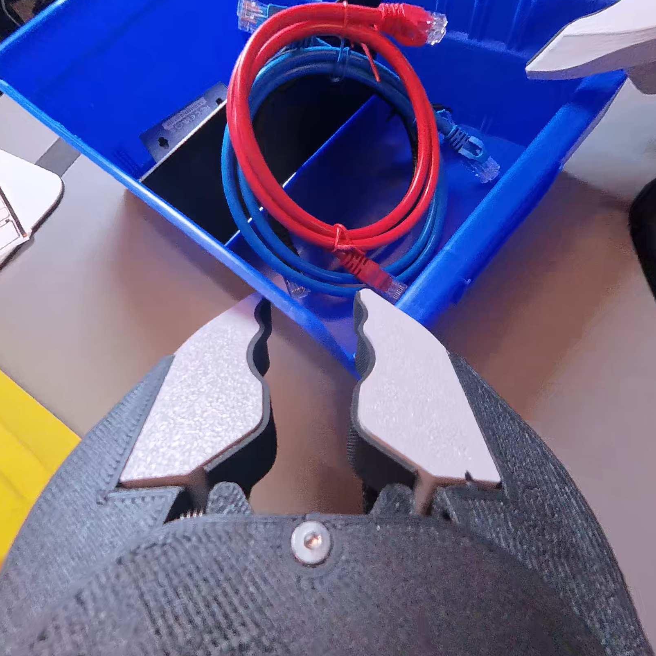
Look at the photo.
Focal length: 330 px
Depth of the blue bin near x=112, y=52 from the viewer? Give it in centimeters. 22.0 cm
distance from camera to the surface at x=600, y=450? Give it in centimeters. 16.2 cm
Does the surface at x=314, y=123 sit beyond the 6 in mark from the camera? yes
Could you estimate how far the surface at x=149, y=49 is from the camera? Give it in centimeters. 23.3 cm
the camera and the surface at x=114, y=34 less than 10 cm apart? no
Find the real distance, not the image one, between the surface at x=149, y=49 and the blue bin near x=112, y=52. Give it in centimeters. 2.7 cm
